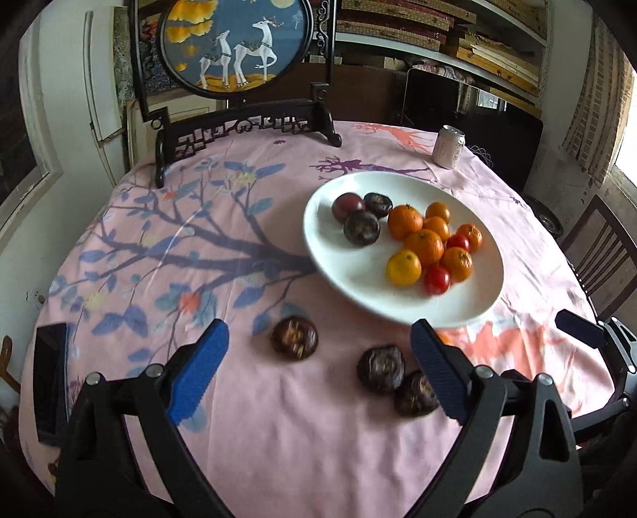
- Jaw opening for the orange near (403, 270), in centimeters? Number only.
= 3.5
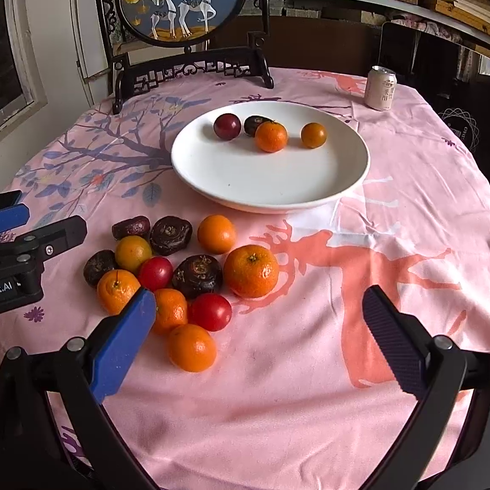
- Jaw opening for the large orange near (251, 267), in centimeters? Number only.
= 4.5
